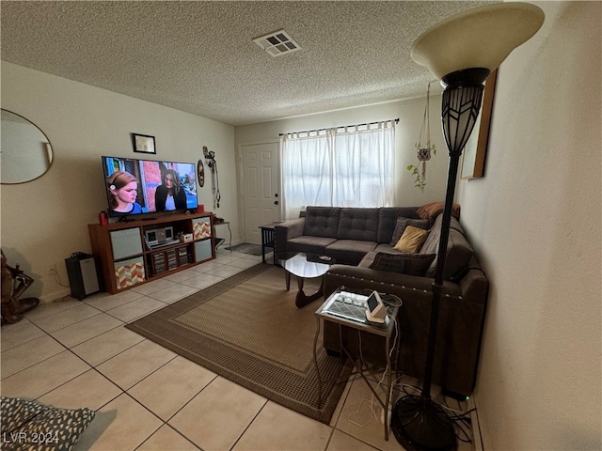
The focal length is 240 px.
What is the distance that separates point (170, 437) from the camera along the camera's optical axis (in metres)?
1.19

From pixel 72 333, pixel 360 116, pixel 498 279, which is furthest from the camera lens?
pixel 360 116

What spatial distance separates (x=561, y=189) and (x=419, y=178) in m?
2.93

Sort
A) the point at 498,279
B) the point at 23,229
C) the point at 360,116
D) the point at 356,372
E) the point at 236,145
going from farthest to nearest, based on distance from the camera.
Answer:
the point at 236,145 → the point at 360,116 → the point at 23,229 → the point at 356,372 → the point at 498,279

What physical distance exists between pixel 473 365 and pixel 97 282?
3503 millimetres

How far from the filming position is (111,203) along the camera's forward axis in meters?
2.74

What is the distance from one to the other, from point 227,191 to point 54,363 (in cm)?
350

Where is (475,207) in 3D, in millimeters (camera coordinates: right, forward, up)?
(1344, 1850, 141)

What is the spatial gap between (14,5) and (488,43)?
261 cm

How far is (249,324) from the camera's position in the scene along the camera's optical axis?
2123mm

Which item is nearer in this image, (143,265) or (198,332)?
(198,332)

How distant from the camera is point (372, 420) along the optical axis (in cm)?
126

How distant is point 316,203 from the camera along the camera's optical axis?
4.14 metres

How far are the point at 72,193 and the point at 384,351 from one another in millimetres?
3506

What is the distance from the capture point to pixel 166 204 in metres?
3.32

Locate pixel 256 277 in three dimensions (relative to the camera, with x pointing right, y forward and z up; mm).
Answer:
(-593, 3186, -693)

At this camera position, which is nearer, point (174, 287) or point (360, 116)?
point (174, 287)

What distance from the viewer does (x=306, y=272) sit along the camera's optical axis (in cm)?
241

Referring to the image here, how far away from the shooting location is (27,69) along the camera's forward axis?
2.29 metres

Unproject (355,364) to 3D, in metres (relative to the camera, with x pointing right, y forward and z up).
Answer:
(0.33, 1.46, -0.84)

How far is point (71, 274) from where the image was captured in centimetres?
255

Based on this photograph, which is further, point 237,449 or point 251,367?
point 251,367

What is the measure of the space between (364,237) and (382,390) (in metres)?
2.17
